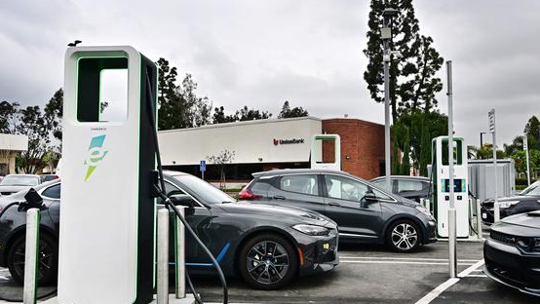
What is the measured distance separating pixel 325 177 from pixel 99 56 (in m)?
5.67

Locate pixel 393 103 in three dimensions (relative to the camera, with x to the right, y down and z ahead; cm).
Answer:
(1063, -416, 4242)

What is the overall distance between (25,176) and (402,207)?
20085mm

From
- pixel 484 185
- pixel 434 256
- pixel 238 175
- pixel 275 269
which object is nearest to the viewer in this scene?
pixel 275 269

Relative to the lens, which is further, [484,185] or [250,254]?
[484,185]

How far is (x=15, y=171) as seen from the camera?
6630 cm

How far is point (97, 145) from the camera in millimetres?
4772

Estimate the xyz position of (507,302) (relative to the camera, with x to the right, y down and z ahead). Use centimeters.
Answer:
(273, 173, 567)

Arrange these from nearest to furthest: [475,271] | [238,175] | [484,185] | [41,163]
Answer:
1. [475,271]
2. [484,185]
3. [238,175]
4. [41,163]

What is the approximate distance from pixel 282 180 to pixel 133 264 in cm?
520

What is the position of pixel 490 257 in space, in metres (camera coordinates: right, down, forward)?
(2.69, 1.29, 6.01)

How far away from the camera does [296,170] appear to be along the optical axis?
9826 millimetres

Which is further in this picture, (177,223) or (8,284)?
(8,284)

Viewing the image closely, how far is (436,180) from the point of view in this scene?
11.8 m

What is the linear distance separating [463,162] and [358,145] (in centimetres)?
2436

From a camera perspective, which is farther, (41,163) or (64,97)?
(41,163)

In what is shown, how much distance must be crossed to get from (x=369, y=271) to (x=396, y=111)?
3761 cm

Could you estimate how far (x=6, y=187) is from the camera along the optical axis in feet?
68.3

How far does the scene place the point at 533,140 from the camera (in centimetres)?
6305

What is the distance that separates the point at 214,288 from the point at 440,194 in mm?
7199

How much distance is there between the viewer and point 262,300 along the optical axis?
5.66 m

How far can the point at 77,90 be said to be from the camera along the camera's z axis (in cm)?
497

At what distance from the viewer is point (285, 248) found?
20.2 ft
